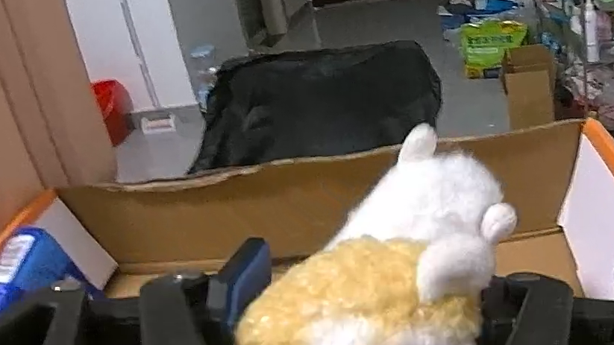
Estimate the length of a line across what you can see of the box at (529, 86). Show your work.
Real span ≈ 17.6 cm
Edge pixels: (505, 91), (555, 81)
Span in the image = √((555 - 505)² + (91 - 81)²) = 51 px
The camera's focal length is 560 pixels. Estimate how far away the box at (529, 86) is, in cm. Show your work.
Distance from the camera = focal length × real span / span in the image = 560 × 17.6 / 51 = 193.3 cm
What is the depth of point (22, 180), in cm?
29.7
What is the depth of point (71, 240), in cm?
30.6
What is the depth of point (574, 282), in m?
0.255
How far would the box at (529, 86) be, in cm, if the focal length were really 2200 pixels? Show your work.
Distance from the camera = focal length × real span / span in the image = 2200 × 17.6 / 51 = 759.2 cm
